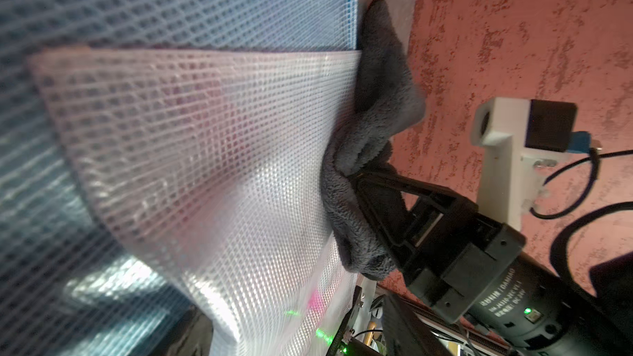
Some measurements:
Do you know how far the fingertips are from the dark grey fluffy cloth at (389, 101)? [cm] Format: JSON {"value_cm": 13.2}
